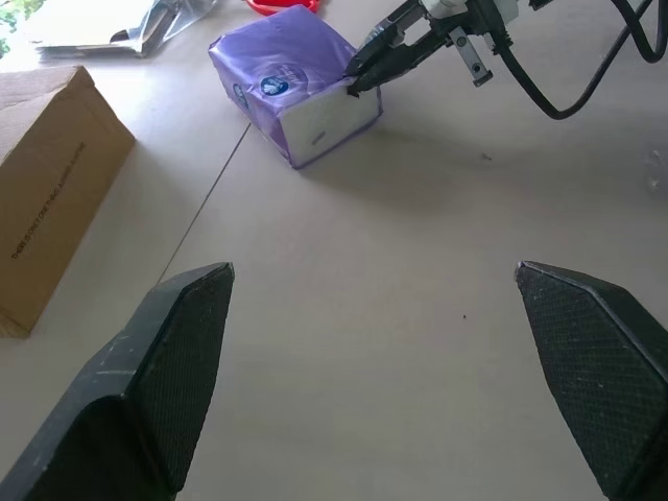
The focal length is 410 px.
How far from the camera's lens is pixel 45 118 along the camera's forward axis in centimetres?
31.1

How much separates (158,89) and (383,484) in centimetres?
43.9

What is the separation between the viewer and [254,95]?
30.7 centimetres

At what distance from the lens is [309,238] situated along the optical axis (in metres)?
0.308

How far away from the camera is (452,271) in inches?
10.64

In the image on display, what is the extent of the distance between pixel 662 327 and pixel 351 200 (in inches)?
10.38

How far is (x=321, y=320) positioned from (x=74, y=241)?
226 mm

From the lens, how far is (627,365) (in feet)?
0.208

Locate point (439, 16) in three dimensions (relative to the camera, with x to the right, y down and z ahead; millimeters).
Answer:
(68, -153, 263)

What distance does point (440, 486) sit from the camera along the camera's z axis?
20.0 cm

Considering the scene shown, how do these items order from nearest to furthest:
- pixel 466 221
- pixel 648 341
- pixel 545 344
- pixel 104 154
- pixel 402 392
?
1. pixel 648 341
2. pixel 545 344
3. pixel 402 392
4. pixel 466 221
5. pixel 104 154

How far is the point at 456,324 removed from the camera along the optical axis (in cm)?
24.9

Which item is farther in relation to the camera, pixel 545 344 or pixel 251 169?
pixel 251 169

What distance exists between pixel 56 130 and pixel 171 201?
0.330 feet

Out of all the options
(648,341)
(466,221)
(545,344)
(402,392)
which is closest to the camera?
(648,341)

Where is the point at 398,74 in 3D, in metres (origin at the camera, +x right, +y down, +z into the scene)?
(0.046, -0.128, 0.293)

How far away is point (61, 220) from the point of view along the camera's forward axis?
1.063 feet

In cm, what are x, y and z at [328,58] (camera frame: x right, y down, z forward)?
(-0.5, -15.3, 32.3)

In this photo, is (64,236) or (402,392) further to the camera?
(64,236)

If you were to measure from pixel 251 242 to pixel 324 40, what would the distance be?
0.177m

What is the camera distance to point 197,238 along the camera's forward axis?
32.7 centimetres

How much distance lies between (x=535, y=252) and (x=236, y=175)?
0.243 meters

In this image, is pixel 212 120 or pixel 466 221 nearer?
pixel 466 221
